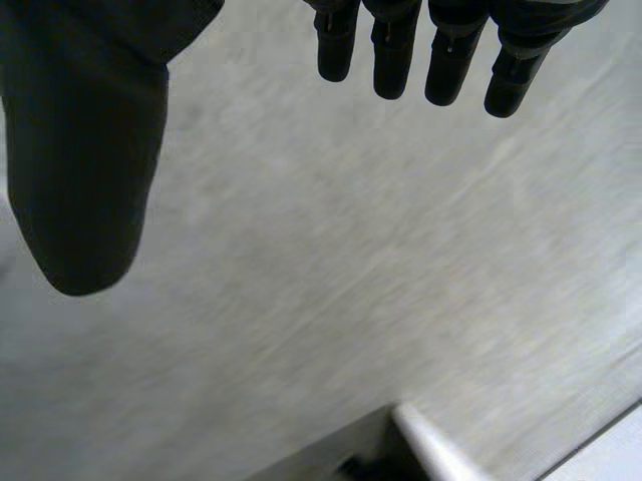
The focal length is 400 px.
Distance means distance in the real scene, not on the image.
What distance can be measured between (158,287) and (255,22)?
18.85 inches

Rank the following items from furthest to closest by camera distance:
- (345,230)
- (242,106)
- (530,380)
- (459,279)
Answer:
1. (530,380)
2. (459,279)
3. (345,230)
4. (242,106)

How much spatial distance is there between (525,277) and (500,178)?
334mm

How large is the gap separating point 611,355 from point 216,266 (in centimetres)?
145.4

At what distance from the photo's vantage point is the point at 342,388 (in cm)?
101.9

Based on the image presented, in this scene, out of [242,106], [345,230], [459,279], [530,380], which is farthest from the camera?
[530,380]

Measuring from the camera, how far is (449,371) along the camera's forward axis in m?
1.134

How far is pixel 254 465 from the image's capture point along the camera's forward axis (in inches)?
41.36

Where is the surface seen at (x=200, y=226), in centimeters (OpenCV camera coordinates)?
(-20.7, -1.8, 69.9)

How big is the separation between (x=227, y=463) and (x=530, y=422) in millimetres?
1105

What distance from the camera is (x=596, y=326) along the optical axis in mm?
1276

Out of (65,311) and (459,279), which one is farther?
(459,279)

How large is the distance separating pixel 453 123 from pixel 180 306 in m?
0.637

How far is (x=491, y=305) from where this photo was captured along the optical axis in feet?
3.462

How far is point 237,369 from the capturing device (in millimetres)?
878

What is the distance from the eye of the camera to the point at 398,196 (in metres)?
0.803

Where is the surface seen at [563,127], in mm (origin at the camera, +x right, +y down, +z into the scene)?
(540, -241, 861)

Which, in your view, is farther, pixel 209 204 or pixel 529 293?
pixel 529 293

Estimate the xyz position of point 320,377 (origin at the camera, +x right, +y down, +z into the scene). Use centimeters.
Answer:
(0.7, 34.6, 97.5)

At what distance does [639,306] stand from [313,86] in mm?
1356

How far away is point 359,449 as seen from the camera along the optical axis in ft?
3.842

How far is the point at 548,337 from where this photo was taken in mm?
1216

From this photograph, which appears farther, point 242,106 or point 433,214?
point 433,214
